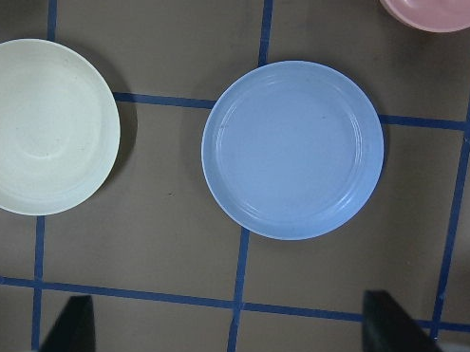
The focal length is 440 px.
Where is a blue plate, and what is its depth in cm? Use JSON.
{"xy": [292, 141], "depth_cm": 50.9}
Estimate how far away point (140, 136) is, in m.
0.516
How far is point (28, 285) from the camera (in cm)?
54.6
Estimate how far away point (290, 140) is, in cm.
50.9
